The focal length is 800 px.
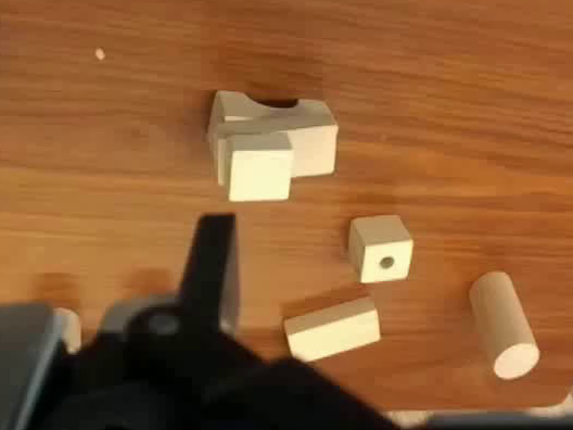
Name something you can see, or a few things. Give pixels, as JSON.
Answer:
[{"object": "cylinder", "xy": [67, 328]}]

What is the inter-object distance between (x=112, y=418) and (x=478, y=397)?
1.853 ft

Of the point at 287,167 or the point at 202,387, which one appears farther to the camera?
the point at 287,167

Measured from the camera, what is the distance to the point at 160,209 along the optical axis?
0.45 meters

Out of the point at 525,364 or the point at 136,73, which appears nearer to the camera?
the point at 136,73

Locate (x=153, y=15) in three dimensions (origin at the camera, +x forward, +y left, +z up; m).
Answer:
(0.385, 0.065, 0.097)

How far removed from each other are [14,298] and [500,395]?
37.8 centimetres

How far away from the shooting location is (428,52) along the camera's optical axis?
430 mm

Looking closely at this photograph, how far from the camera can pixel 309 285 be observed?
514 millimetres

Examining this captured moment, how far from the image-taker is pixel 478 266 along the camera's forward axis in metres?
0.54

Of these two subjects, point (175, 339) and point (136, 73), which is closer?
point (175, 339)

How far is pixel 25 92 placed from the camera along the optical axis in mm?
396

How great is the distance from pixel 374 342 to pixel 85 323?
196 mm

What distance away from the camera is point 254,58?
1.345ft

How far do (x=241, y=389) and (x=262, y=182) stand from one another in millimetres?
295

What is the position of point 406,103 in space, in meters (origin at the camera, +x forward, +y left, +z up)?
(0.447, -0.068, 0.063)

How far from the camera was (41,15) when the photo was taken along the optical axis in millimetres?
374

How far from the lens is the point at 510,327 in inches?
20.54
